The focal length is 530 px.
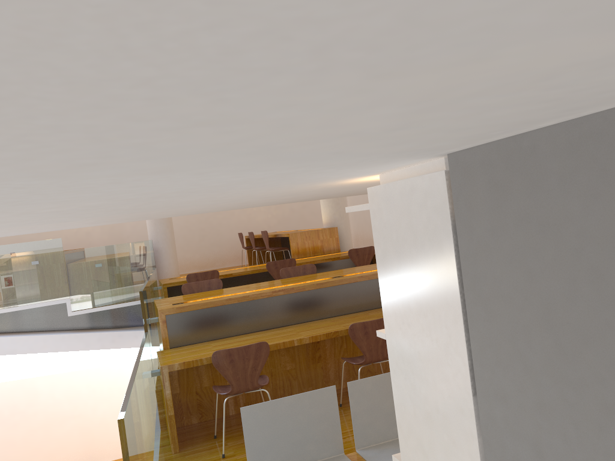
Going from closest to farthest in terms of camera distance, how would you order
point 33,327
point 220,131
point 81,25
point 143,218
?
point 81,25, point 220,131, point 143,218, point 33,327

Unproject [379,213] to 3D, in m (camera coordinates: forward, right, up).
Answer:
(1.28, 0.17, 0.04)

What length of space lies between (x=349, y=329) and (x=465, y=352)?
2791mm

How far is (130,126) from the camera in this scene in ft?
1.33

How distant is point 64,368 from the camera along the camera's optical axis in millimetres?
10212

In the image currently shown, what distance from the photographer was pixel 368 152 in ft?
2.56

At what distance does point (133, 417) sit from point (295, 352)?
2.10m

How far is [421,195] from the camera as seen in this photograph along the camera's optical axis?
3.57ft

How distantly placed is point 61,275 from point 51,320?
0.64 m

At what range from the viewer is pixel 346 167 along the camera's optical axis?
0.98 metres

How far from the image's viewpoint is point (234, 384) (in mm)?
3515

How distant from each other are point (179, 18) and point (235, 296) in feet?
13.7

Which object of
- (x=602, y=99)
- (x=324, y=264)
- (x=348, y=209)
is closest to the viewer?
(x=602, y=99)

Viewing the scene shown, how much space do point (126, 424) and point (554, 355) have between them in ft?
6.20

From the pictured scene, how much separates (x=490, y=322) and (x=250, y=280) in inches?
264

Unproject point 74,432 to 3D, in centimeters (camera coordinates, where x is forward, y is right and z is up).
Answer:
(1013, -443, -384)

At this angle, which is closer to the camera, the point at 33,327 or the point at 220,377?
the point at 220,377

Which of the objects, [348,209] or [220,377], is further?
[220,377]

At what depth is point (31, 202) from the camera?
34.9 inches

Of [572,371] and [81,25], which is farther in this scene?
[572,371]

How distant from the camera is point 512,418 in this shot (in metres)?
0.90

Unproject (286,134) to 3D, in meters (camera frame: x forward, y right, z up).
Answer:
(0.53, -0.02, 0.10)

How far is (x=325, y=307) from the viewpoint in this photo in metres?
4.55
